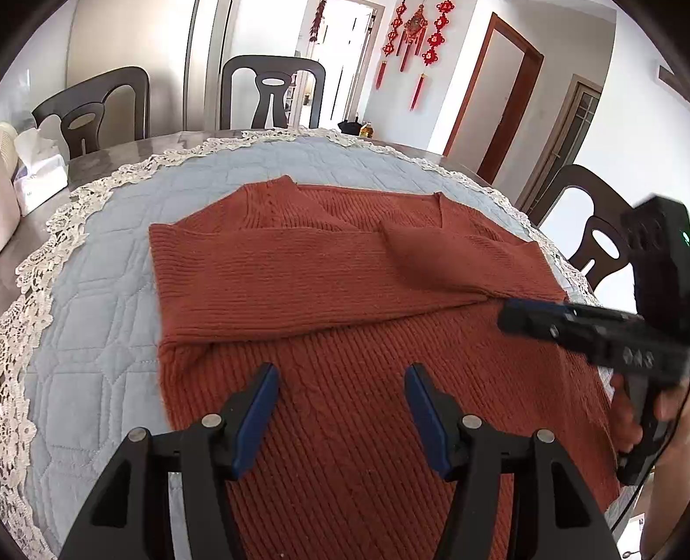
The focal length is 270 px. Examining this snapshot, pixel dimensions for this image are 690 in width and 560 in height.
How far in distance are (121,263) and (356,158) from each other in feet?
1.102

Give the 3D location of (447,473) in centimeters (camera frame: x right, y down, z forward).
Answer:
(3.0, 5.5, 5.8)

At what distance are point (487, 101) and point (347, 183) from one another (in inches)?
109.11

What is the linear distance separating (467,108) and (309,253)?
2.674 m

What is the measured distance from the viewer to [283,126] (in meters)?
0.926

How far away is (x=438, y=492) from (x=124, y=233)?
284mm

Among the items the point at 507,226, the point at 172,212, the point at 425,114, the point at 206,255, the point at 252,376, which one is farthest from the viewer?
the point at 425,114

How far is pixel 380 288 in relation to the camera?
0.176 meters

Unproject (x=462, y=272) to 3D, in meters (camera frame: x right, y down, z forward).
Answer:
(0.096, -0.007, 0.205)

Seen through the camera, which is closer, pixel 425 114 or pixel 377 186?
pixel 377 186

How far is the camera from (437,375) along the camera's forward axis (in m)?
0.135

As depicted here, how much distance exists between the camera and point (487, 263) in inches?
9.20

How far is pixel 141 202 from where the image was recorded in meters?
0.206

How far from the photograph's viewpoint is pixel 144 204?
203mm

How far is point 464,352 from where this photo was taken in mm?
152

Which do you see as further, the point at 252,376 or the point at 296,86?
the point at 296,86

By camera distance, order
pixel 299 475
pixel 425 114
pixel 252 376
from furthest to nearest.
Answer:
pixel 425 114, pixel 252 376, pixel 299 475

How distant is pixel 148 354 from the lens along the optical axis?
0.113 m

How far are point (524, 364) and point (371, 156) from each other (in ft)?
1.206

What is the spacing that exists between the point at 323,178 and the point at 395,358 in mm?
228

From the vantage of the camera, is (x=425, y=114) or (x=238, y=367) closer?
(x=238, y=367)

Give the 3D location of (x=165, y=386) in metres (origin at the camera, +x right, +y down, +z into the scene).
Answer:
(-0.084, 0.049, 0.098)

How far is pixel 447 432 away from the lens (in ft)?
0.228
